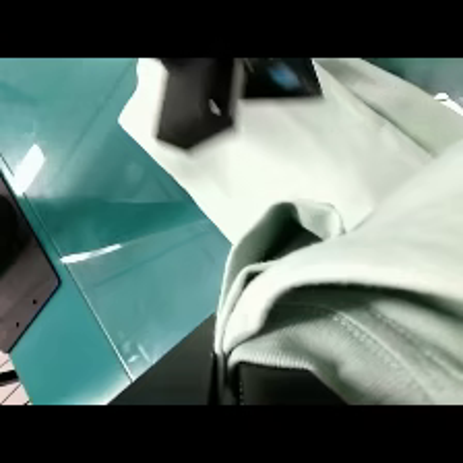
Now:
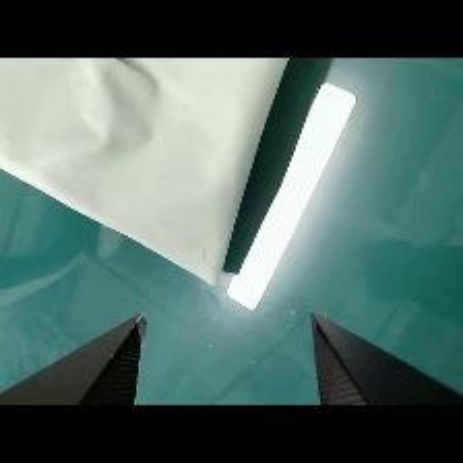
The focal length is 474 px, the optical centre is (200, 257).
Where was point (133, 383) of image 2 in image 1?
on the gripper
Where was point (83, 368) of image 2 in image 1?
on the gripper
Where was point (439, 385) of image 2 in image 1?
on the gripper
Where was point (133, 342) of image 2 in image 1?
on the gripper
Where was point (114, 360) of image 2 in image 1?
on the gripper
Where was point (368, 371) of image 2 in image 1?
on the gripper
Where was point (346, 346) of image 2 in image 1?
on the gripper
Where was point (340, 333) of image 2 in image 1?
on the gripper
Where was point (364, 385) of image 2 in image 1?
on the gripper
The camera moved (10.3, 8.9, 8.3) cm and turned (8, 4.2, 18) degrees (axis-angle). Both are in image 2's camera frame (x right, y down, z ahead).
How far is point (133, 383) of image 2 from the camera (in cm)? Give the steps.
In image 1: it moves with the camera, so can't triangulate
Depth ≈ 15.8 cm
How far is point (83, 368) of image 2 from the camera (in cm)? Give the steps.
In image 1: it moves with the camera, so can't triangulate
Depth ≈ 12.1 cm
